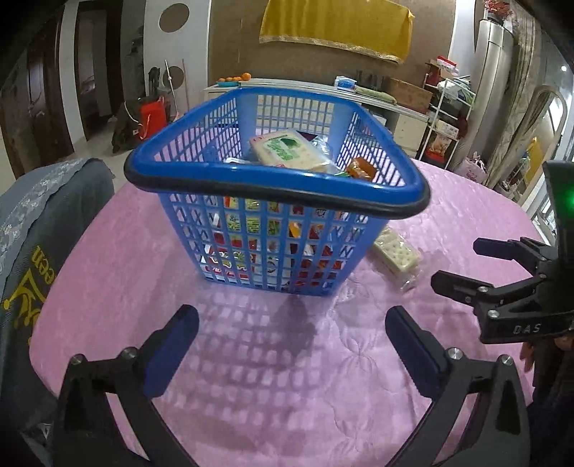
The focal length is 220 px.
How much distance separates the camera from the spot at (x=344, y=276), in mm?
165 mm
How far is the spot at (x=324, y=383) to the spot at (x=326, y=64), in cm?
195.0 cm
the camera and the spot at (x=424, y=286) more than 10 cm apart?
yes
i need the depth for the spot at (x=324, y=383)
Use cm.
14.2 cm
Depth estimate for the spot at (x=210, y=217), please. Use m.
0.125 m
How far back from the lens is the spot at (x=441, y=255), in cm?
24.8 cm
